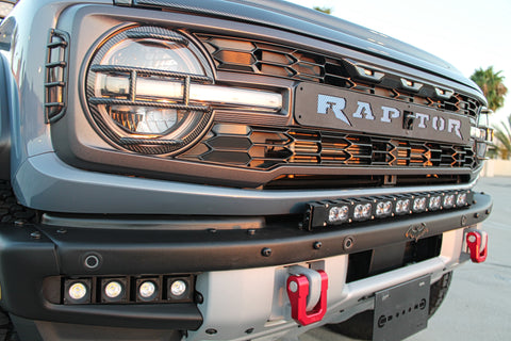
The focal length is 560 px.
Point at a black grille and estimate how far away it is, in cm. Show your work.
Position in the image: (320, 149)
Edges: (180, 156), (474, 156)
Size in the image = 474 − 180 = 294 px
Real size ≈ 73.4 cm
Distance from the camera = focal length × real size ÷ size in the image = 560 × 73.4 ÷ 294 = 139.8 cm
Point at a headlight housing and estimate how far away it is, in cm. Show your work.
Position in the image: (148, 91)
Edges: (120, 31), (176, 152)
Size in the image = √((176 − 120)² + (152 − 31)²) = 133 px
Real size ≈ 28.0 cm
Distance from the camera = focal length × real size ÷ size in the image = 560 × 28.0 ÷ 133 = 117.9 cm
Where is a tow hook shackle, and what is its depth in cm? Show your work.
Position in the image: (306, 291)
Edges: (306, 268), (308, 324)
Size in the image = √((308 − 306)² + (324 − 268)²) = 56 px
Real size ≈ 12.7 cm
Distance from the camera = focal length × real size ÷ size in the image = 560 × 12.7 ÷ 56 = 127.0 cm
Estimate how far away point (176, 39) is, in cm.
118.6
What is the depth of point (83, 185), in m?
1.118
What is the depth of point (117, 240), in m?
1.108
